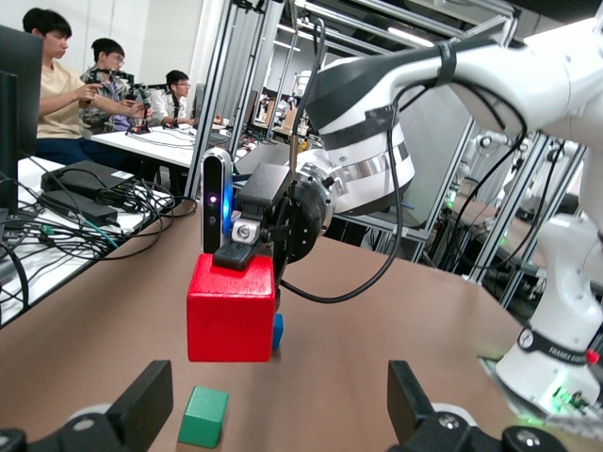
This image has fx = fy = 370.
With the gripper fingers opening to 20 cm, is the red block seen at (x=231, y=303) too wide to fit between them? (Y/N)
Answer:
N
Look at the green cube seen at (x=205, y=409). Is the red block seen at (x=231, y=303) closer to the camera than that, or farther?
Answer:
closer
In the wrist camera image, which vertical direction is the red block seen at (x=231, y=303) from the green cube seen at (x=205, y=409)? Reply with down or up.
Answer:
up
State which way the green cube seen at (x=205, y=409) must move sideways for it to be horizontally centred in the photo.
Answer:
right
